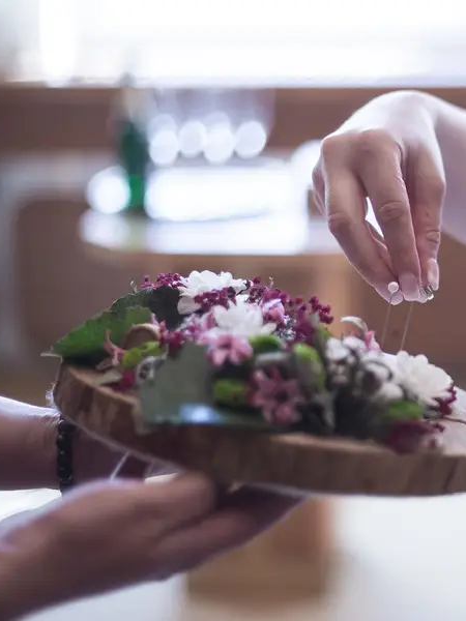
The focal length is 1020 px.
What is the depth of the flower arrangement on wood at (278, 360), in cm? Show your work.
Edge pixels: (51, 350), (455, 386)
Actual size ≈ 27.8 cm
Size in pixels = √((455 − 51)² + (386 − 350)²) = 406 px
Distance from the camera = focal length × actual size ÷ size in pixels = 1020 × 27.8 ÷ 406 = 69.8 cm
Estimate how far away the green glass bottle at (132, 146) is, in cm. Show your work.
Edge pixels: (129, 78), (133, 214)
Actual size ≈ 34.1 cm
Size in pixels = √((133 − 129)² + (214 − 78)²) = 136 px
Distance from the camera = focal length × actual size ÷ size in pixels = 1020 × 34.1 ÷ 136 = 255.8 cm
